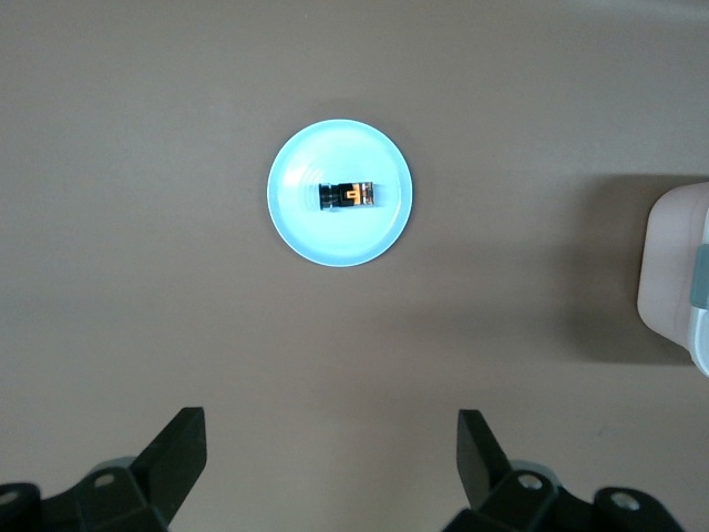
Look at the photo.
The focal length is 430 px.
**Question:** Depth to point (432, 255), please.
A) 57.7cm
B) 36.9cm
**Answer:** A)

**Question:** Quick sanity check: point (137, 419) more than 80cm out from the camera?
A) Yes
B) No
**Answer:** B)

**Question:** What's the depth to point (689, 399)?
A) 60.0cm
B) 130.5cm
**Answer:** A)

